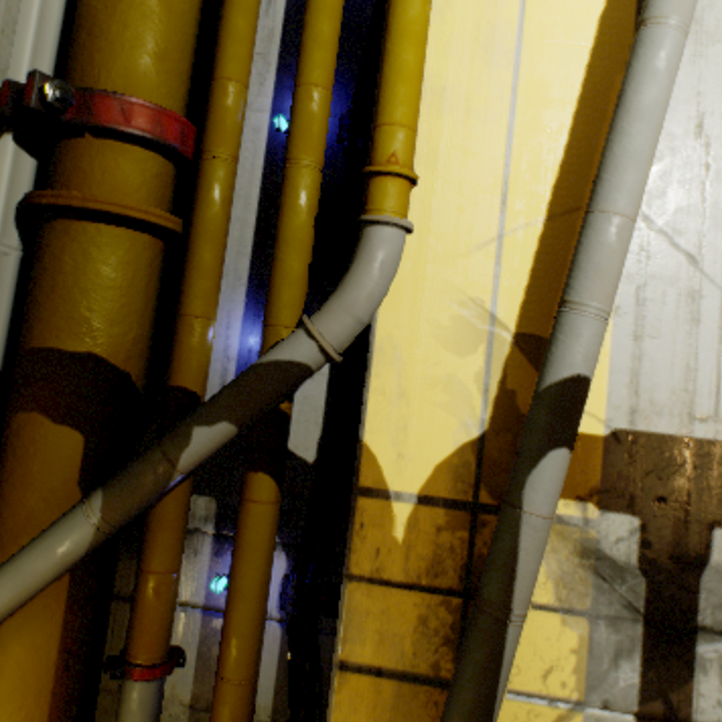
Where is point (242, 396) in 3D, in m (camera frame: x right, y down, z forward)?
(-0.62, 0.17, 3.38)

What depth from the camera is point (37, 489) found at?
3.61 m

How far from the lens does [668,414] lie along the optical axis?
11.9 ft

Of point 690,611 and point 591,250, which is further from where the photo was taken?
point 690,611

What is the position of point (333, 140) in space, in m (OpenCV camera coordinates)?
(-0.19, -1.49, 4.26)

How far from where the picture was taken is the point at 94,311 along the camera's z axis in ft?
12.0

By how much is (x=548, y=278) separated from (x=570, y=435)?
0.96 meters

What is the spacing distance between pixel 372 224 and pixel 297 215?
26.3 inches

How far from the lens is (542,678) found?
3635mm

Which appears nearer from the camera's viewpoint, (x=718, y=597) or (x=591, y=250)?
(x=591, y=250)

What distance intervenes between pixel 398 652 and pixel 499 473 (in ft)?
3.65

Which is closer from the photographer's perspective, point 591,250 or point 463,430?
point 591,250

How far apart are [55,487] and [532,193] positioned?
10.3 ft

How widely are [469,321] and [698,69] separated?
1.97m

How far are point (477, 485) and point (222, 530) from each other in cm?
168

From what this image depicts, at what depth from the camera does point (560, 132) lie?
3.70 metres

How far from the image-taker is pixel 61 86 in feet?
11.1

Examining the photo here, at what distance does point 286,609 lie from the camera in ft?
13.4

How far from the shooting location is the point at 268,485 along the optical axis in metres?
3.83

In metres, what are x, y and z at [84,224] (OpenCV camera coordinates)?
(-1.59, -0.80, 3.64)

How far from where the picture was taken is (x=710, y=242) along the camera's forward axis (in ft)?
11.9
